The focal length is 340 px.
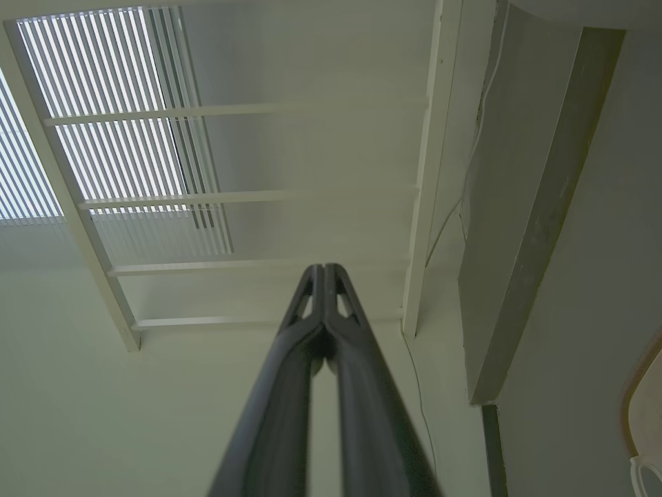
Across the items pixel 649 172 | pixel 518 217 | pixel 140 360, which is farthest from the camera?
pixel 140 360

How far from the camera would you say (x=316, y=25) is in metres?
0.818

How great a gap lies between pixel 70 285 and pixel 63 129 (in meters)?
0.623

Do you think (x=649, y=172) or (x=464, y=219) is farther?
(x=464, y=219)

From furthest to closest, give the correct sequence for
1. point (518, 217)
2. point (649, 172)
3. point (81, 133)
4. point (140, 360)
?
point (140, 360), point (81, 133), point (518, 217), point (649, 172)

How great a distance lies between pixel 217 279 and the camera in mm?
1068

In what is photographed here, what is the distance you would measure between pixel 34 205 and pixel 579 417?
5.347 feet

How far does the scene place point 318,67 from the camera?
2.849 ft

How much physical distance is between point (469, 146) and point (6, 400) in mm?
1601

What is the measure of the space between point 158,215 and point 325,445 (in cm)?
85.2

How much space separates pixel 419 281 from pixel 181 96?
784mm

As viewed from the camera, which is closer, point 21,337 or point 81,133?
point 81,133

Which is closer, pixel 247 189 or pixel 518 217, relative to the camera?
pixel 518 217

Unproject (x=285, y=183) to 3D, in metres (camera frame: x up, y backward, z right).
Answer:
(0.197, -1.018, -0.140)

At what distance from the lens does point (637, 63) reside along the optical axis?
1.646 ft

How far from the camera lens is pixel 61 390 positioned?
0.981m

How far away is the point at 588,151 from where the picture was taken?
61.3cm

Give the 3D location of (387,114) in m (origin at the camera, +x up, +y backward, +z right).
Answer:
(0.368, -0.933, 0.156)

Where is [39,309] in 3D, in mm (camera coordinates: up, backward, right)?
(-208, -1062, -987)

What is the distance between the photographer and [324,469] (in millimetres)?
930

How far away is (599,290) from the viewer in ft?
1.999

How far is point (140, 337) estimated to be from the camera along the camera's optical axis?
1.038 metres

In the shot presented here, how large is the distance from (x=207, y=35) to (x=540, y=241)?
2.969 ft
